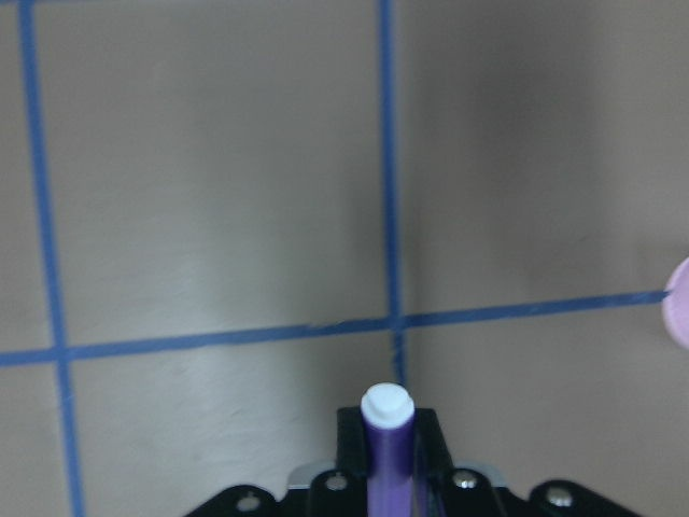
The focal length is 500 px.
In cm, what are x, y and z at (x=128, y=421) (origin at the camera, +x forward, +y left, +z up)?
(36.3, 15.9, -11.7)

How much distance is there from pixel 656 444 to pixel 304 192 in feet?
1.117

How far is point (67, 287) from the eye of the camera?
1.152 ft

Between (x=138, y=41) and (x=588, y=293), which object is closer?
(x=138, y=41)

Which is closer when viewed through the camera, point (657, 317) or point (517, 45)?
point (517, 45)

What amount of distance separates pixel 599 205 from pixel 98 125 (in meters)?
0.364

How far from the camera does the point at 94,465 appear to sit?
14.33 inches

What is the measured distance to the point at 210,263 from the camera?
1.170ft

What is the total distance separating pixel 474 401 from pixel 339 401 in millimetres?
103

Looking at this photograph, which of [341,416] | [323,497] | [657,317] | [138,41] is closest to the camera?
[323,497]

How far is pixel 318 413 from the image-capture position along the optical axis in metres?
0.373

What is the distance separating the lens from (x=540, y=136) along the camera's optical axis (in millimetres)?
365

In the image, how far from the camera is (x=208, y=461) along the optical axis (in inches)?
14.57

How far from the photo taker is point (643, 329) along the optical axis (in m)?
0.386

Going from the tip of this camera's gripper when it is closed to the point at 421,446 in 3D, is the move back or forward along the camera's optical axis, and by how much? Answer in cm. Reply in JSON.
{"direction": "back", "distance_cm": 2.8}

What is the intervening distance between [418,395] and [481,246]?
0.401ft

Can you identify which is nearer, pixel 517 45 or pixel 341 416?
pixel 341 416

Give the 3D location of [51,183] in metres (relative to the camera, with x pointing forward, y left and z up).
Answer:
(0.344, 0.204, 0.053)

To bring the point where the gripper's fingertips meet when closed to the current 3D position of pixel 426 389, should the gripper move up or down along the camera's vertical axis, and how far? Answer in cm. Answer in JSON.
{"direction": "down", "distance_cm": 4.0}

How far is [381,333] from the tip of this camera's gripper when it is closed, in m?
0.211

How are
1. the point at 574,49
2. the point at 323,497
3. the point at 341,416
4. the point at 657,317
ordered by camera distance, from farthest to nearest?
the point at 657,317, the point at 574,49, the point at 341,416, the point at 323,497

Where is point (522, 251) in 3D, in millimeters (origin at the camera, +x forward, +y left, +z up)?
(373, -131, 7)

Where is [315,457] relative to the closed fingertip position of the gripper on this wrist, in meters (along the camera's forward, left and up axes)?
(0.216, 0.036, -0.091)

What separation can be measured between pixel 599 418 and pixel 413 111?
0.276 metres

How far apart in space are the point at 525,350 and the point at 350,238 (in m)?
0.159

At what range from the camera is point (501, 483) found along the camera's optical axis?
0.111 m

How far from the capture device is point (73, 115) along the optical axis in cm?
34.0
